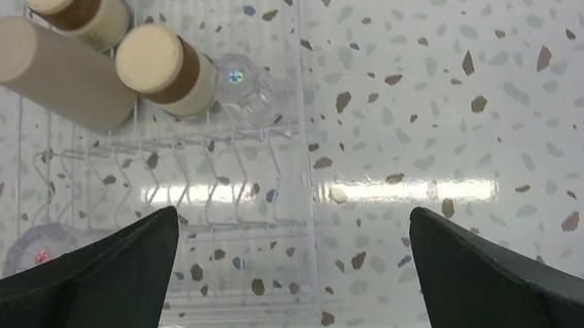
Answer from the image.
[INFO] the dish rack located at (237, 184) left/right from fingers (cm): 6.4 left
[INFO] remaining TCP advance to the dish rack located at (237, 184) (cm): 19.2
